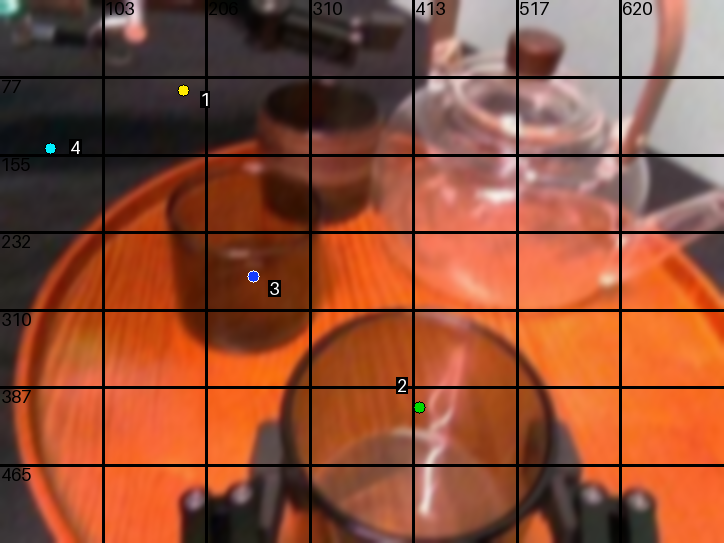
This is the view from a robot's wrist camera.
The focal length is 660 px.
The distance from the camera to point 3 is 27.1 cm.
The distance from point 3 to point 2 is 10.0 cm.
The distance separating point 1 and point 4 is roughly 11.8 cm.
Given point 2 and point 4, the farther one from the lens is point 4.
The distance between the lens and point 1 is 50.6 cm.
